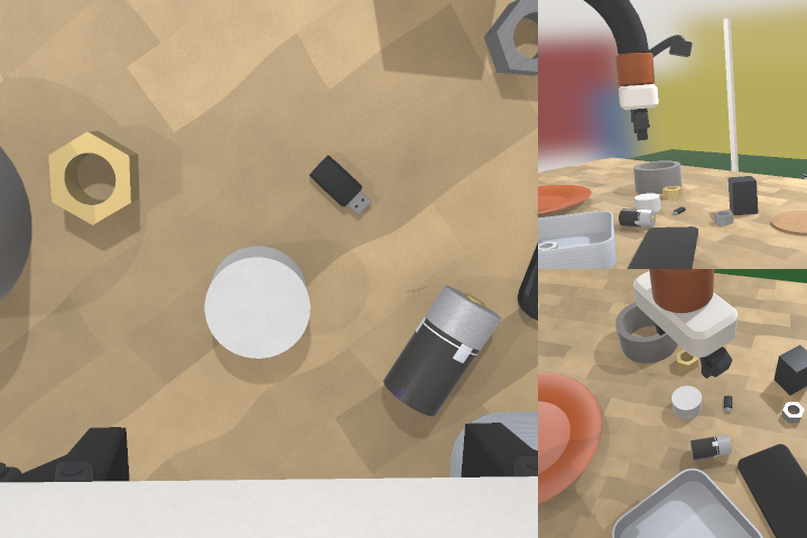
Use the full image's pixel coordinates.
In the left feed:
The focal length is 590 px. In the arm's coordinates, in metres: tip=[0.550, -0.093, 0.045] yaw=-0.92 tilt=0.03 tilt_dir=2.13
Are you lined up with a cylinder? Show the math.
Cylinder: at (257, 303)
Going straight down, the gripper lands at: (282, 317)
Gap right in the picture ≈ -0.011 m
Gap up in the picture ≈ 0.006 m
Picture right, in the arm's axes = (cos(yaw), sin(yaw)) = (cos(-0.92), sin(-0.92)) = (0.606, -0.796)
Picture up, in the arm's axes = (-sin(yaw), cos(yaw)) = (0.796, 0.606)
Move = gap right × picture right + gap up × picture up = -0.011 × (0.606, -0.796) + 0.006 × (0.796, 0.606) = (-0.002, 0.012) m
New position = tip + move = (0.550, -0.093) + (-0.002, 0.012) = (0.548, -0.081) m
Distance to move = √((-0.002)² + 0.012²) = 0.012 m
Lined up (within 0.02 m)? 0.012 < 0.02, so yes
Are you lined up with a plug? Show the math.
Plug: at (339, 185)
Going straight down, the gripper lands at: (282, 317)
Gap right in the picture ≈ 0.024 m
Gap up in the picture ≈ 0.051 m
Picture right, in the arm's axes = (cos(yaw), sin(yaw)) = (cos(-0.92), sin(-0.92)) = (0.606, -0.796)
Picture up, in the arm's axes = (-sin(yaw), cos(yaw)) = (0.796, 0.606)
Move = gap right × picture right + gap up × picture up = 0.024 × (0.606, -0.796) + 0.051 × (0.796, 0.606) = (0.055, 0.012) m
New position = tip + move = (0.550, -0.093) + (0.055, 0.012) = (0.605, -0.081) m
Distance to move = √(0.055² + 0.012²) = 0.056 m
Lined up (within 0.02 m)? 0.056 ≥ 0.02, so no
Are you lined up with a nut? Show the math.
Nut: at (69, 183)
Going straight down, the gripper lands at: (282, 317)
Gap right in the picture ≈ -0.087 m
Gap up in the picture ≈ 0.054 m
Picture right, in the arm's axes = (cos(yaw), sin(yaw)) = (cos(-0.92), sin(-0.92)) = (0.606, -0.796)
Picture up, in the arm's axes = (-sin(yaw), cos(yaw)) = (0.796, 0.606)
Move = gap right × picture right + gap up × picture up = -0.087 × (0.606, -0.796) + 0.054 × (0.796, 0.606) = (-0.010, 0.102) m
New position = tip + move = (0.550, -0.093) + (-0.010, 0.102) = (0.540, 0.009) m
Distance to move = √((-0.010)² + 0.102²) = 0.102 m
Lined up (within 0.02 m)? 0.102 ≥ 0.02, so no
